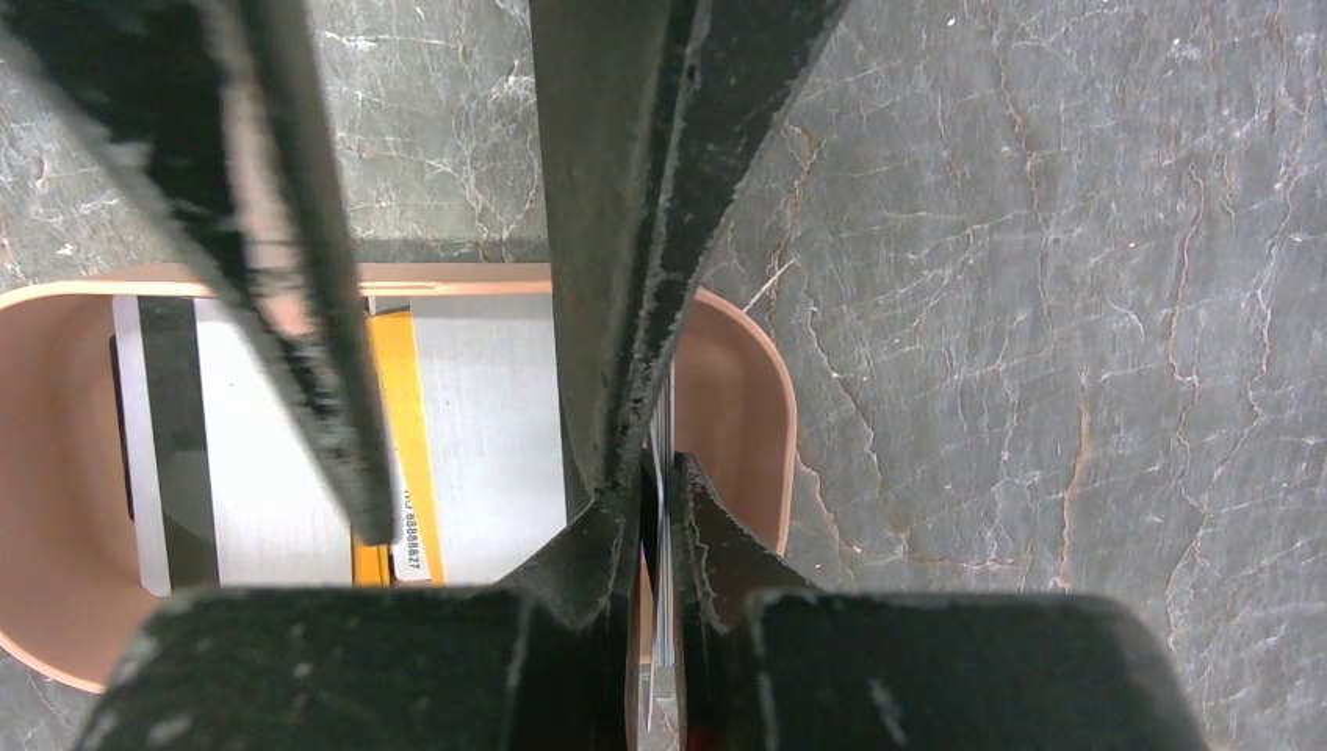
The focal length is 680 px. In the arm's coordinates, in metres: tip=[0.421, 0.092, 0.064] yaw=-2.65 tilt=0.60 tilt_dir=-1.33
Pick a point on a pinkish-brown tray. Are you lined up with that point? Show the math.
Pinkish-brown tray: pixel (739, 410)
Where the gripper would land if it went straight down: (623, 379)
Error right in the image ≈ 0.029 m
Error up in the image ≈ -0.004 m
Image right, in the arm's axes = (cos(yaw), sin(yaw)) = (cos(-2.65), sin(-2.65)) = (-0.882, -0.472)
Image up, in the arm's axes = (-sin(yaw), cos(yaw)) = (0.472, -0.882)
Move = error right × image right + error up × image up = 0.029 × (-0.882, -0.472) + (-0.004) × (0.472, -0.882) = (-0.027, -0.010) m
Goal = tip + move = (0.421, 0.092) + (-0.027, -0.010) = (0.394, 0.082) m
Length of the move = √((-0.027)² + (-0.010)²) = 0.029 m
Lined up (within 0.02 m)? 0.029 ≥ 0.02, so no
